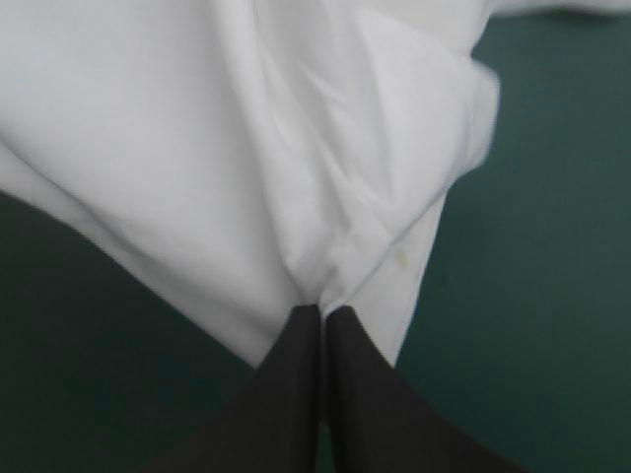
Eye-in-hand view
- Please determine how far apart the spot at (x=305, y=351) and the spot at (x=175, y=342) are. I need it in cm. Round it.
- 13 centimeters
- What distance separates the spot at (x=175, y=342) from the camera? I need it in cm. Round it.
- 21 centimeters
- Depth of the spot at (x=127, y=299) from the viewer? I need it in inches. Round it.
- 8 inches
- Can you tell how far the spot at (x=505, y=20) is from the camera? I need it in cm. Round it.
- 18 centimeters
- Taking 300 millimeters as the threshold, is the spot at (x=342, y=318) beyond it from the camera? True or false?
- false
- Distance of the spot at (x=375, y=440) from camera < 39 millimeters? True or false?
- false
